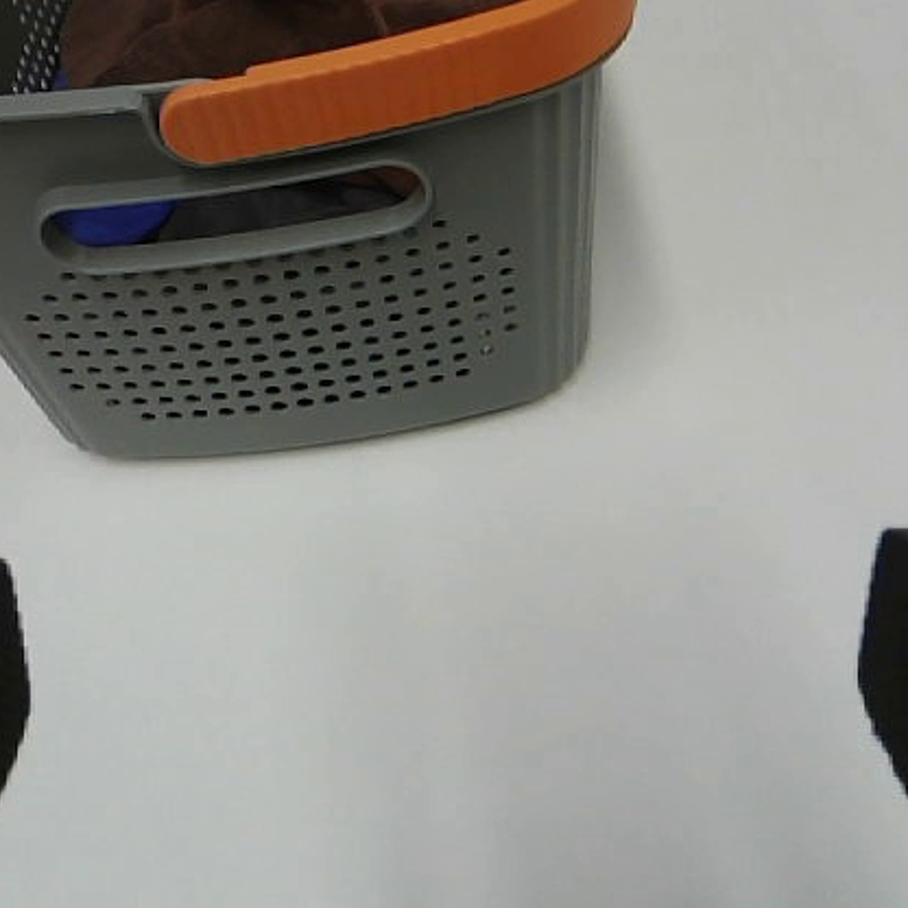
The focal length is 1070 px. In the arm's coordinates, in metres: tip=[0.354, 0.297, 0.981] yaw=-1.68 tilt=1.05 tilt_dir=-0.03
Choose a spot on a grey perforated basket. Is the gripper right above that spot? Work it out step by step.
Grey perforated basket: pixel (287, 330)
Going straight down, the gripper lands: below the image
Gap right in the image: about -0.071 m
Gap up in the image: about 0.188 m
Image right, in the arm's axes = (cos(yaw), sin(yaw)) = (cos(-1.68), sin(-1.68)) = (-0.109, -0.994)
Image up, in the arm's axes = (-sin(yaw), cos(yaw)) = (0.994, -0.109)
Move = gap right * image right + gap up * image up = -0.071 * (-0.109, -0.994) + 0.188 * (0.994, -0.109) = (0.195, 0.050) m
New position = tip + move = (0.354, 0.297) + (0.195, 0.050) = (0.549, 0.347) m
Length of the move = sqrt(0.195^2 + 0.050^2) = 0.201 m
Lined up (within 0.02 m)? 0.201 >= 0.02, so no
